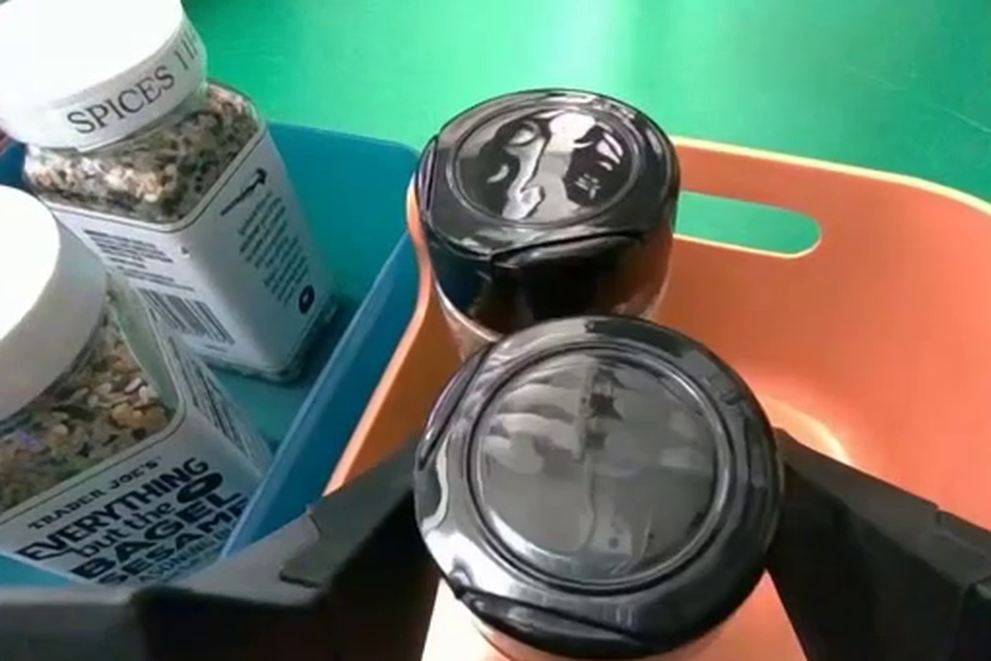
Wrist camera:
Operator: If the camera may only move in a straight line, which of the cap at <600, 475> or the round spice jar at <92, 456> is the shorter trip to bump?
Robot: the cap
Operator: Where should a robot be, left or right of the round spice jar at <92, 456>, to pull it away from the side edge of the picture it's nearest?
Robot: right
Operator: If the round spice jar at <92, 456> were mistakenly moved to exactly where the cap at <600, 475> is, would it shift to the right or left?
Robot: right
Operator: Considering only the cap at <600, 475> and the round spice jar at <92, 456>, is the round spice jar at <92, 456> in the foreground or the background?
Robot: the background
